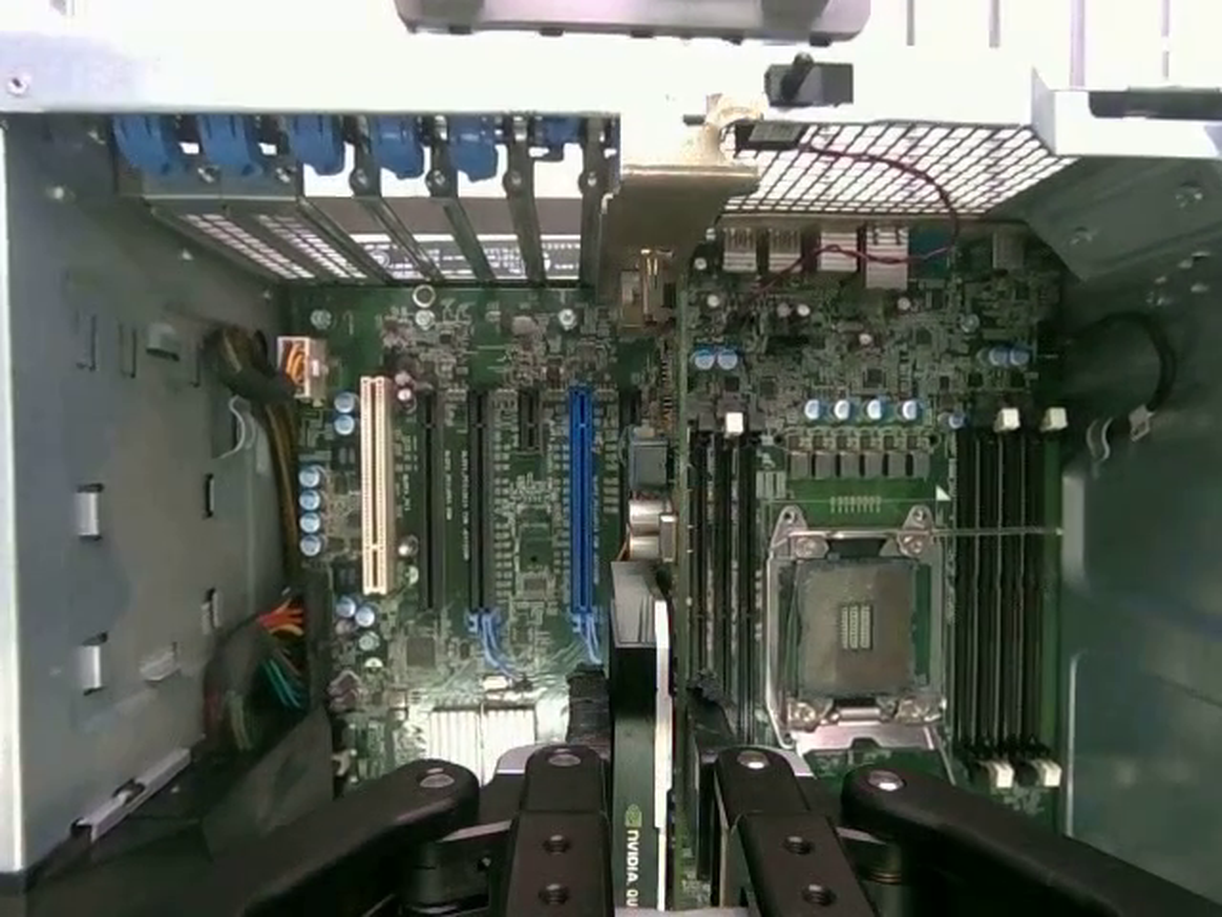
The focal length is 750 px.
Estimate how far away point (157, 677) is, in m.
0.215
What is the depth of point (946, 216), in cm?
27.8
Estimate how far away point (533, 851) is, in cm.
8.2
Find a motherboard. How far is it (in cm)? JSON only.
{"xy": [753, 511], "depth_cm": 30.8}
